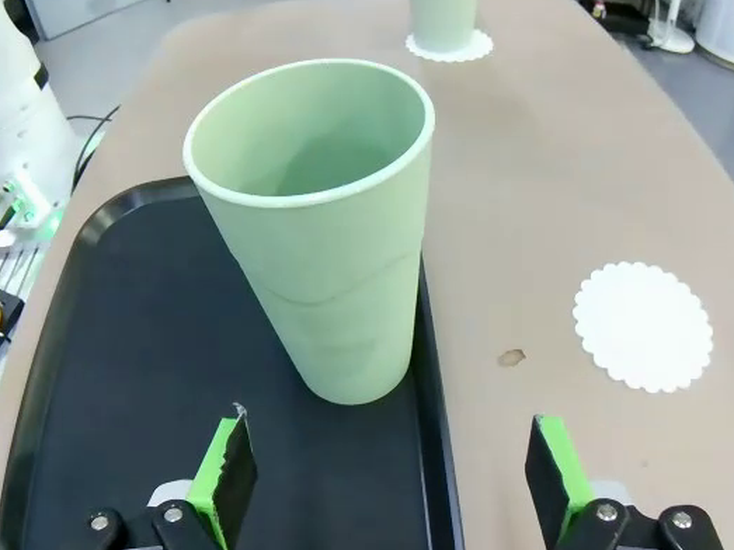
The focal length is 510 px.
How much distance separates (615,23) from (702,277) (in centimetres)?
255.3

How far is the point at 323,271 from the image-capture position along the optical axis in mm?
165

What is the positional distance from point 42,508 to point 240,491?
0.655ft

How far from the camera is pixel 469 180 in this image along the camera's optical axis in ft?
1.239

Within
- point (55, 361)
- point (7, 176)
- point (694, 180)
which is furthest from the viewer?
point (7, 176)

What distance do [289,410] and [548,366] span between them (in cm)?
14.7

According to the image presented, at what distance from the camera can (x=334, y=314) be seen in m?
0.189

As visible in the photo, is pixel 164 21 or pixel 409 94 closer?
pixel 409 94

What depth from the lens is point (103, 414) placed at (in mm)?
274

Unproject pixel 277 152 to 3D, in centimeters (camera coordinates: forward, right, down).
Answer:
(21.4, -3.9, -5.3)

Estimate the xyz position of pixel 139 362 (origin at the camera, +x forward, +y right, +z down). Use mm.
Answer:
(296, -143, 54)

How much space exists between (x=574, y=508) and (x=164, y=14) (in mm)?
3788

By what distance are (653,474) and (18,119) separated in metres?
0.727

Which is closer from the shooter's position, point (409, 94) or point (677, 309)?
point (409, 94)

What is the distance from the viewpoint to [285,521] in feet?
0.751

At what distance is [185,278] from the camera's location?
337mm

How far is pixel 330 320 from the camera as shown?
193 mm

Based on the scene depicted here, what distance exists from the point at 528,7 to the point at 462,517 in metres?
0.627

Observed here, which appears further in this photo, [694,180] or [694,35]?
[694,35]

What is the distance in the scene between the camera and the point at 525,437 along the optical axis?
0.251 metres

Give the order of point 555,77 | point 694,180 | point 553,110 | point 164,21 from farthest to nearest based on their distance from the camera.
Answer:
point 164,21
point 555,77
point 553,110
point 694,180

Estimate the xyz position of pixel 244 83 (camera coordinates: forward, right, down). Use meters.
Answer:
(0.186, -0.048, -0.075)

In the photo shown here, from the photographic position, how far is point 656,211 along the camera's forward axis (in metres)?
0.345
